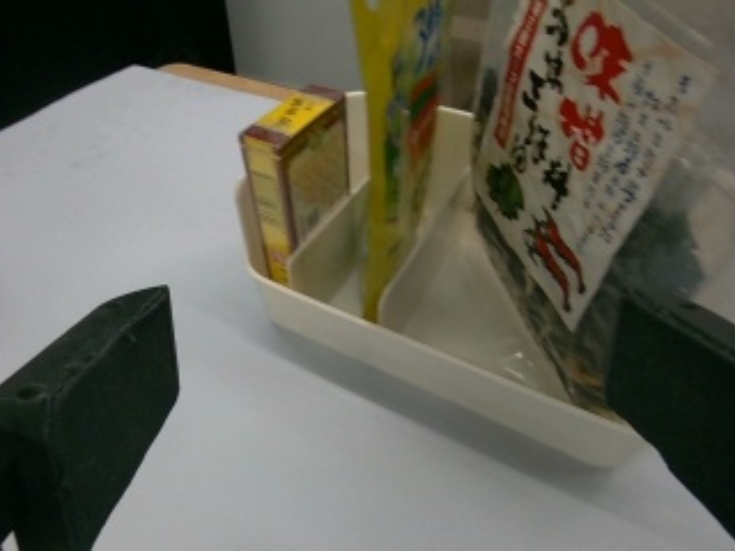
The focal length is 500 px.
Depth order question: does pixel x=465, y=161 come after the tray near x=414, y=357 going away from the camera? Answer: Yes
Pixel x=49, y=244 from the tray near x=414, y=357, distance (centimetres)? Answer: 29.1 centimetres
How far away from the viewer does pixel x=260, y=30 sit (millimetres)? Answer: 1596 millimetres
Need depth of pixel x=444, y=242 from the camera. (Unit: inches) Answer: 13.0 inches
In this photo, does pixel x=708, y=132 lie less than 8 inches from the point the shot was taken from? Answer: Yes
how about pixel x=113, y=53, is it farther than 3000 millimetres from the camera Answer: No
